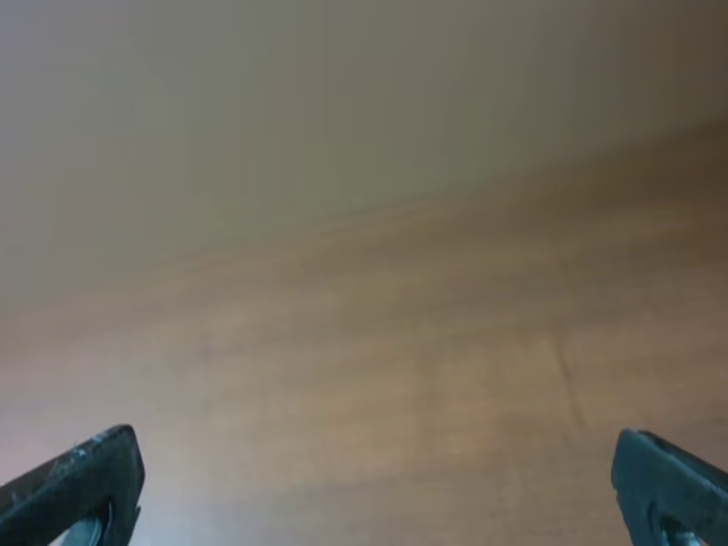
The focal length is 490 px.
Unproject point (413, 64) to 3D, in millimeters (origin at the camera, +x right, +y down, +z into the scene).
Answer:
(55, -229, 536)

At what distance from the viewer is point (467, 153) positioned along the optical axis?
597 millimetres

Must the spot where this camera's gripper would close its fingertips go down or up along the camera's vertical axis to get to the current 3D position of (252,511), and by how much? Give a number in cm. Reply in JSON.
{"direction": "down", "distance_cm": 13.5}

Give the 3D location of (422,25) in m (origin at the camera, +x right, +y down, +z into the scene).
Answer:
(0.062, -0.261, 0.512)

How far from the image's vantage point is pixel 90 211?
2.165ft

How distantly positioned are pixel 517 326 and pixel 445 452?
5.18 inches

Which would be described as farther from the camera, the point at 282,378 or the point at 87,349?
the point at 87,349

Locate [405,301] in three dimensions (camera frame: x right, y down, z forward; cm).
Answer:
(4.2, 2.8, 49.2)

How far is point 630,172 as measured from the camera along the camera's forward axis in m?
0.550

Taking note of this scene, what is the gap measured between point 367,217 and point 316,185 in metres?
0.079

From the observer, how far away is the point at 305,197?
2.102 feet

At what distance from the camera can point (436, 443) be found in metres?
0.348

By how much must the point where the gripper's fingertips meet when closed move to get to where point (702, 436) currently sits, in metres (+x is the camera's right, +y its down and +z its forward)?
(0.205, 0.066, 0.196)

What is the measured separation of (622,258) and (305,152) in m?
0.373

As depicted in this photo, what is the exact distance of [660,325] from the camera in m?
0.368

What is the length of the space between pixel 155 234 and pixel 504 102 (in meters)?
0.483

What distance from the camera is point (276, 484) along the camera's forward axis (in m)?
0.365

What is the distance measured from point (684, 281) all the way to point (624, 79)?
267mm

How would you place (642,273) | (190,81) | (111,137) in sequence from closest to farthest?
(642,273), (190,81), (111,137)

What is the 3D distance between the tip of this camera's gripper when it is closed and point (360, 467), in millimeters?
279

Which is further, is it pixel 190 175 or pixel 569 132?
pixel 190 175

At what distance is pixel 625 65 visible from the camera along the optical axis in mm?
528

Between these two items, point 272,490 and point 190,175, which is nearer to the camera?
point 272,490

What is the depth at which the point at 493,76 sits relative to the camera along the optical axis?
54.1 cm

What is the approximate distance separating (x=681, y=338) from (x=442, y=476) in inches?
8.07

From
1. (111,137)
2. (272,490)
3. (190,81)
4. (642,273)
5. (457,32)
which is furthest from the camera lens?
(111,137)

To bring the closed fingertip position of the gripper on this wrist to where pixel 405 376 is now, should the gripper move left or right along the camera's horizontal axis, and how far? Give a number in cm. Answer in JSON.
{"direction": "right", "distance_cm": 3.1}
